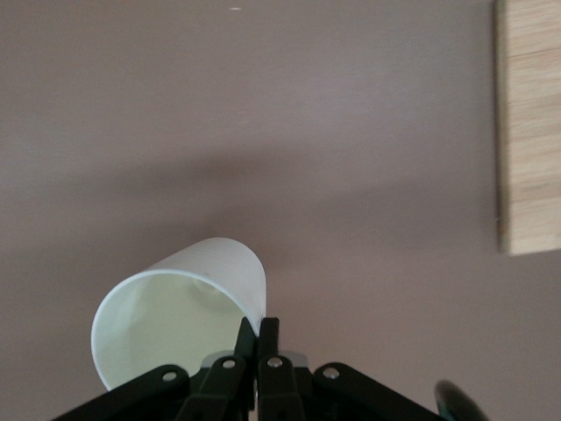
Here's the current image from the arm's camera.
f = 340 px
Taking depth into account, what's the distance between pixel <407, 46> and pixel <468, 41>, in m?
about 0.055 m
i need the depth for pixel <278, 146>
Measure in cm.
about 32.5 cm
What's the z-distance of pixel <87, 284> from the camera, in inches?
about 14.1 in
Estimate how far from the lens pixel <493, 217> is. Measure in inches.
about 13.3 in
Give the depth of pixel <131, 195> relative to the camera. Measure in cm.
about 33.6 cm
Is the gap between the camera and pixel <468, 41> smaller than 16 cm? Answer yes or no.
no
